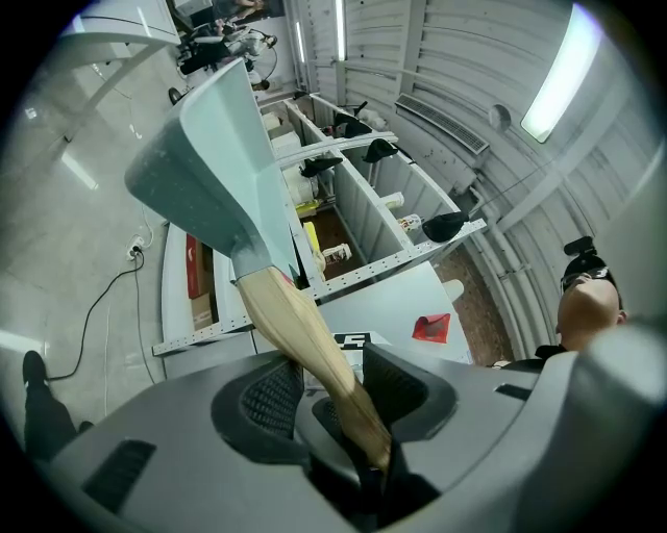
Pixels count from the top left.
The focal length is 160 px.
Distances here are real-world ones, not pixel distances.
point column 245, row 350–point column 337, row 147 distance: 138 centimeters
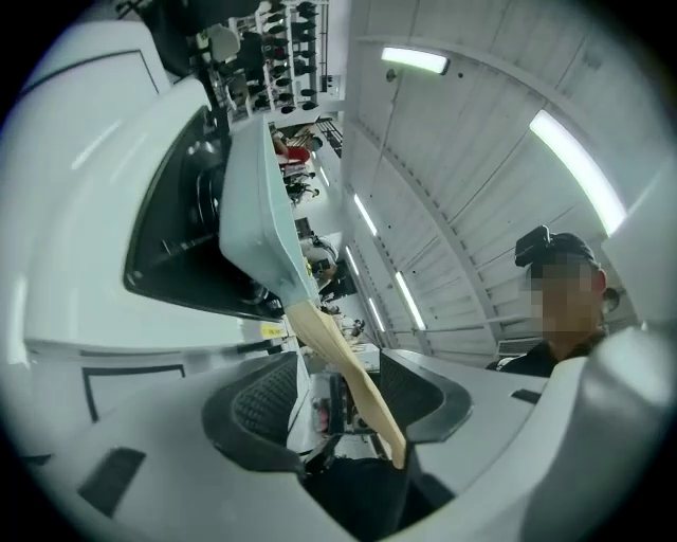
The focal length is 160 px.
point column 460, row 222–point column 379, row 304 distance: 344 centimeters
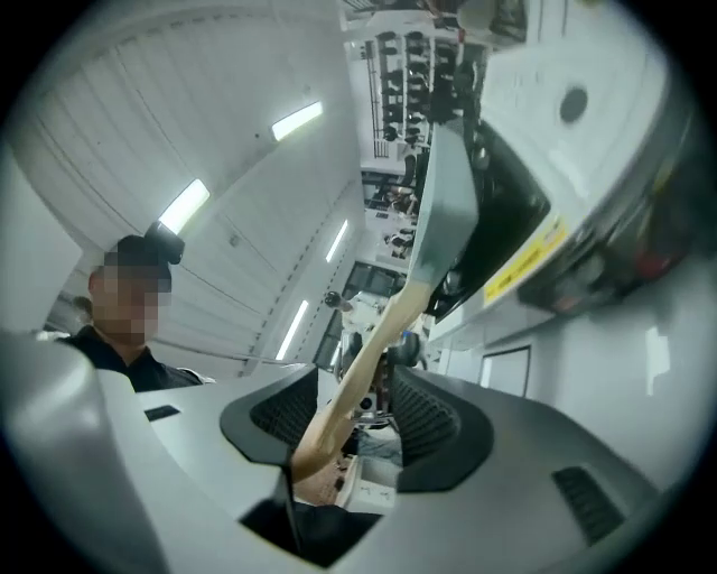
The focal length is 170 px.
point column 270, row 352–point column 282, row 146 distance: 336 centimeters
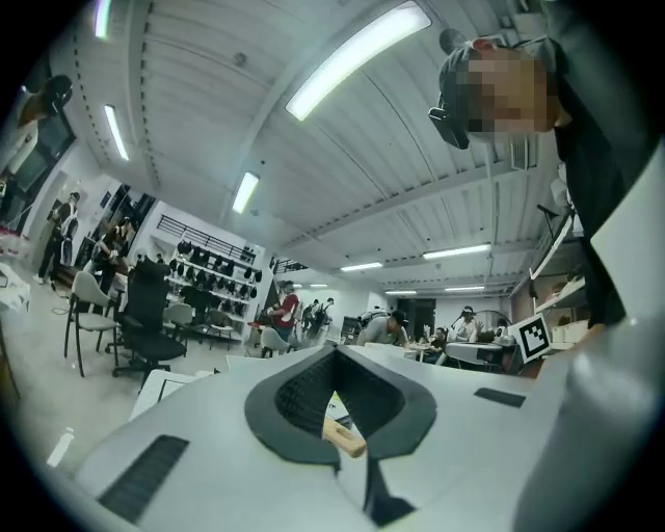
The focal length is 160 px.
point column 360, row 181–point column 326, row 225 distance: 136 centimeters
